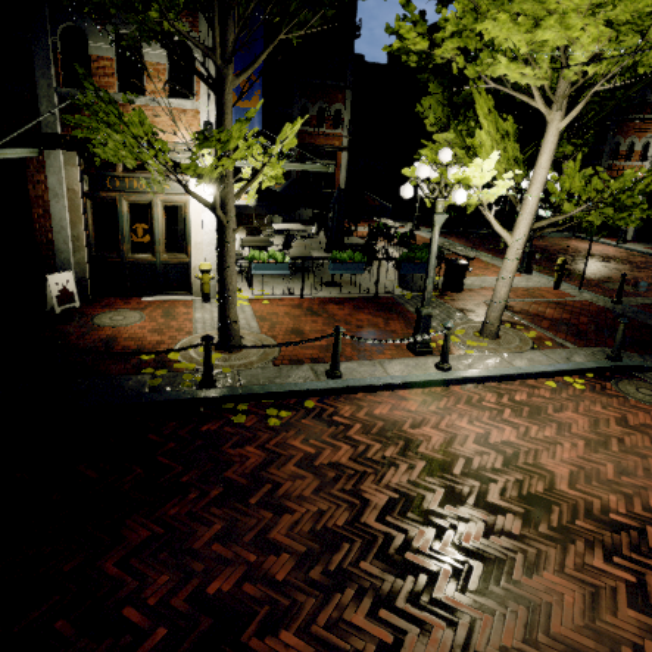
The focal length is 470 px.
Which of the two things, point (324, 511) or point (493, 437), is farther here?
point (493, 437)

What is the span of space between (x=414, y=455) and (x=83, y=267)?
8.28 metres

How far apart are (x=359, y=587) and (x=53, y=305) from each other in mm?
8698

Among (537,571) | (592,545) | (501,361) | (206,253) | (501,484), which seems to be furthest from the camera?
(206,253)

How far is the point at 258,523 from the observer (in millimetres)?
4898

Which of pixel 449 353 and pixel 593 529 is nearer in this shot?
pixel 593 529

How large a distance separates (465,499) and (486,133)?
6186 millimetres

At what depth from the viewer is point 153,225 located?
10612mm

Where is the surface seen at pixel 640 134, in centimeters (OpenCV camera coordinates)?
(1758, -1071, 2546)

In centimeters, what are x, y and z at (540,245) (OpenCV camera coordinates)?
(1079, -410, 2329)

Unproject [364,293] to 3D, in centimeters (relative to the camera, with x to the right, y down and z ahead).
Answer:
(100, -87, 1228)

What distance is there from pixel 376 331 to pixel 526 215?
12.1 ft

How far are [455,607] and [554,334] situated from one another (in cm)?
778

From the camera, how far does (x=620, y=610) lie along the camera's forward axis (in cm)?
419

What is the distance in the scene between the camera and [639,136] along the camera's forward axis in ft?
83.9

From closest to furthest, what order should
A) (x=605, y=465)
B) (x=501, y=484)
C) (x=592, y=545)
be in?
1. (x=592, y=545)
2. (x=501, y=484)
3. (x=605, y=465)

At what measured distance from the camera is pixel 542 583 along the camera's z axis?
440 centimetres

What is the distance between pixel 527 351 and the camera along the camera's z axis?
368 inches

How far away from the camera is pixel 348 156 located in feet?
98.0

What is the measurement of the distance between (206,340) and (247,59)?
6.55 meters

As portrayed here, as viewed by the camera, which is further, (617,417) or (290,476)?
(617,417)

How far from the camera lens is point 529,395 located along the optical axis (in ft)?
25.9

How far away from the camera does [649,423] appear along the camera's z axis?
7255 mm
